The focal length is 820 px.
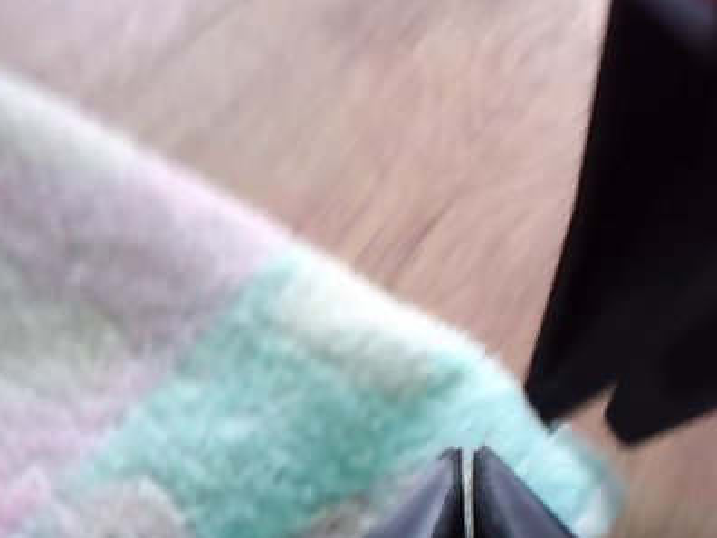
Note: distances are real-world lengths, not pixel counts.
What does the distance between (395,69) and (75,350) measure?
0.125 m

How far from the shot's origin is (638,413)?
14.6cm

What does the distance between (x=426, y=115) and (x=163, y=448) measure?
0.401ft

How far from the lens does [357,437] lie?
16.5cm

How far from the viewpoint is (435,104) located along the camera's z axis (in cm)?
23.7

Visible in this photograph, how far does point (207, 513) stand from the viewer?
0.492 ft

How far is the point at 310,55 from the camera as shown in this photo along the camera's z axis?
0.772 ft

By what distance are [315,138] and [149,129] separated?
41mm

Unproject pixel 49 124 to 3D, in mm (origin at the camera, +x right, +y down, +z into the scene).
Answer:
(-70, -33, 197)

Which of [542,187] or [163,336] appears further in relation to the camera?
[542,187]

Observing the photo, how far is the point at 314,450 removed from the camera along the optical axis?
16.1 centimetres

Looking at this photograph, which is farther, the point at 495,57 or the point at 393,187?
the point at 495,57

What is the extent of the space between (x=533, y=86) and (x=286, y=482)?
0.154 meters

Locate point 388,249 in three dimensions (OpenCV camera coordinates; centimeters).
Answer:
(0.7, -0.5, 20.0)

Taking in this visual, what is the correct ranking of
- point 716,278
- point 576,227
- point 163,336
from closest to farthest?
point 716,278, point 576,227, point 163,336

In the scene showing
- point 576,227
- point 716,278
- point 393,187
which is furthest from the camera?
point 393,187

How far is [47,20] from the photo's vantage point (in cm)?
21.8

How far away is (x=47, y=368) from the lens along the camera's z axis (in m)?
0.161

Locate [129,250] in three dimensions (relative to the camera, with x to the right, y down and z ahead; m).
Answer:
(-0.049, -0.004, 0.182)

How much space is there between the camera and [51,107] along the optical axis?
0.201 metres

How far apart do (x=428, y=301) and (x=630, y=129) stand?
0.075 meters

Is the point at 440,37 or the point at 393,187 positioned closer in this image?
the point at 393,187

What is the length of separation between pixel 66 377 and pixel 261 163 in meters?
0.072
